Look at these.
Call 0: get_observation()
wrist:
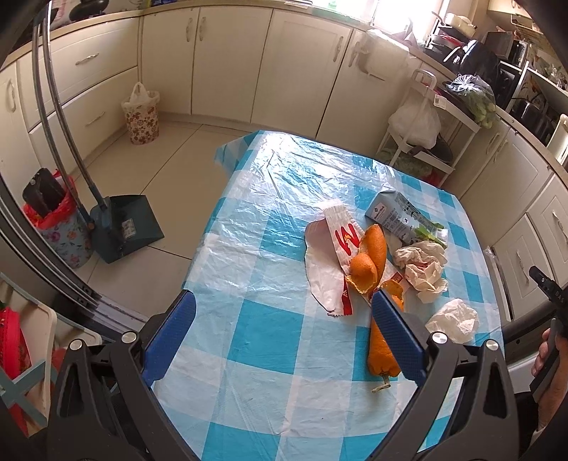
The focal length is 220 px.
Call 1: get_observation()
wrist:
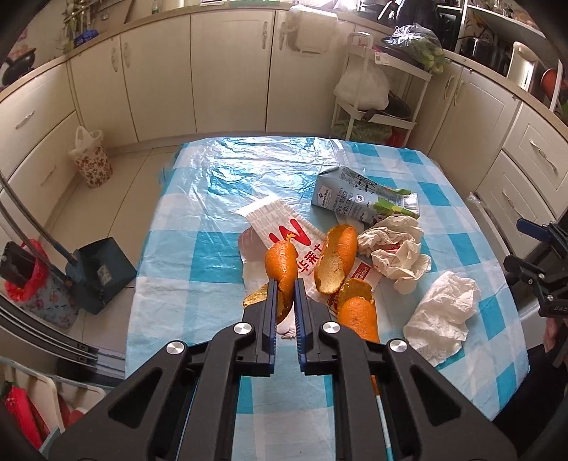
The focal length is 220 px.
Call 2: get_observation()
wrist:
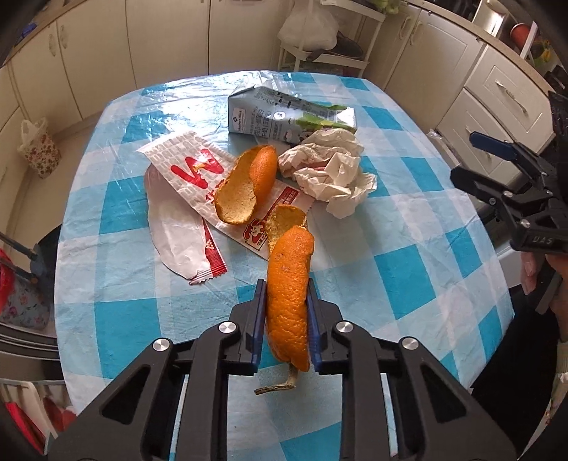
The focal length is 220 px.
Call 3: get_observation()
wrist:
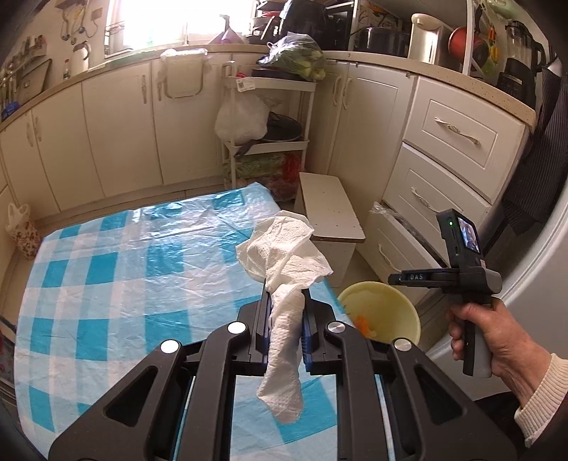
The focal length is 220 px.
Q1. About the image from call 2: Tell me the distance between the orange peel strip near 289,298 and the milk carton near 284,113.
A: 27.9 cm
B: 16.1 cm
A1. B

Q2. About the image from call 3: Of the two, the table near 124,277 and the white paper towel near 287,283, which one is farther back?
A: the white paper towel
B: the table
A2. B

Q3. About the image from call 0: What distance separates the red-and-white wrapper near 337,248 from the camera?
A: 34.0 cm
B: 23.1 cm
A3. B

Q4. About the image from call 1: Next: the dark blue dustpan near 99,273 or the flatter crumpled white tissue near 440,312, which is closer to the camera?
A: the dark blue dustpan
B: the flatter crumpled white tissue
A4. B

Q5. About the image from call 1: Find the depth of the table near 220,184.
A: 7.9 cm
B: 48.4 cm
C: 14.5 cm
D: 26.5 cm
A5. D

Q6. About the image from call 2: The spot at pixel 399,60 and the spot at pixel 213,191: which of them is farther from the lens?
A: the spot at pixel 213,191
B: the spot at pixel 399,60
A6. B

